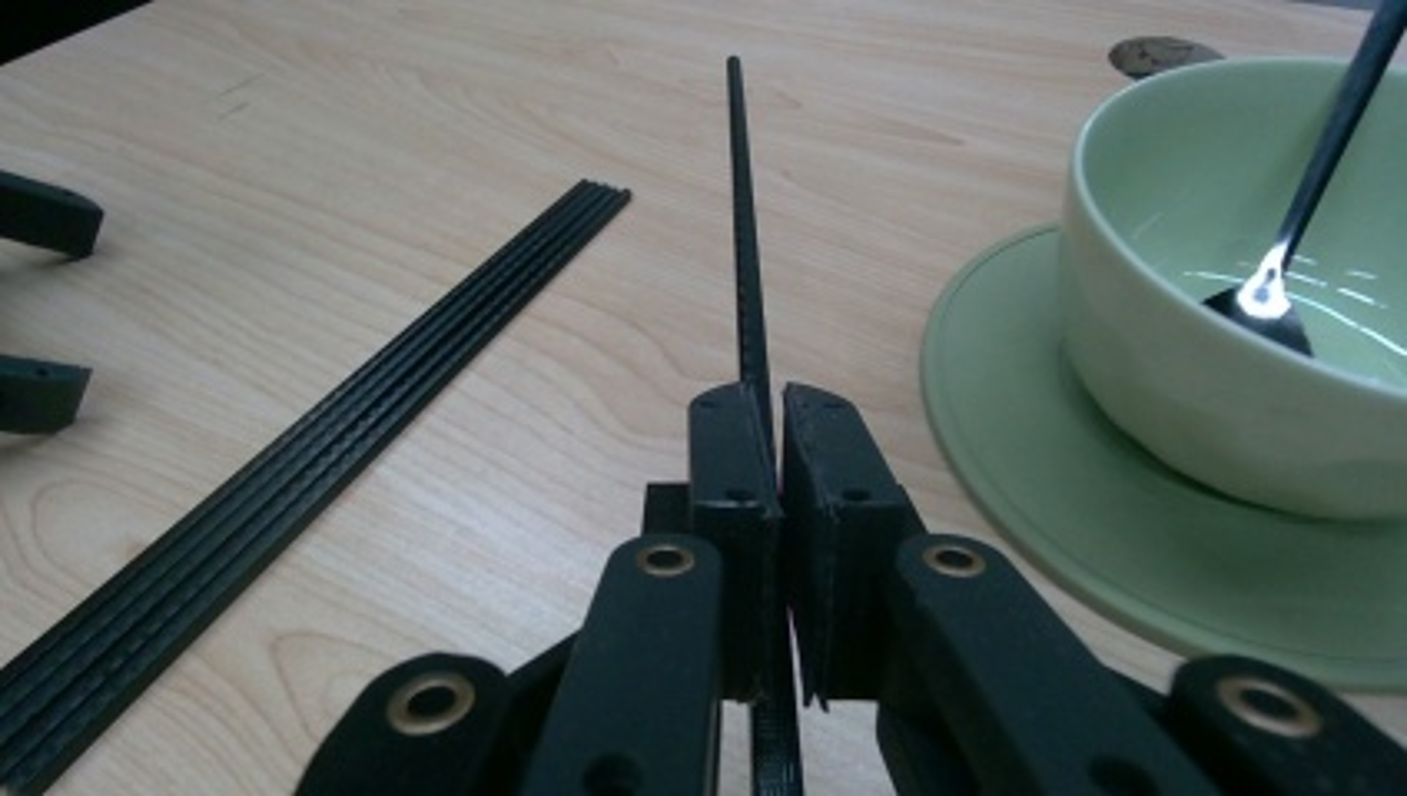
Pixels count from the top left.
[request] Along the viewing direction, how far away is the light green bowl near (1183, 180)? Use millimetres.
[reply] approx. 197 mm
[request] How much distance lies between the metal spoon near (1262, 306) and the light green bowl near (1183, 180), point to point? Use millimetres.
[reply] approx. 43 mm
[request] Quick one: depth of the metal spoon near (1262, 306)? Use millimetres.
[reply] approx. 176 mm
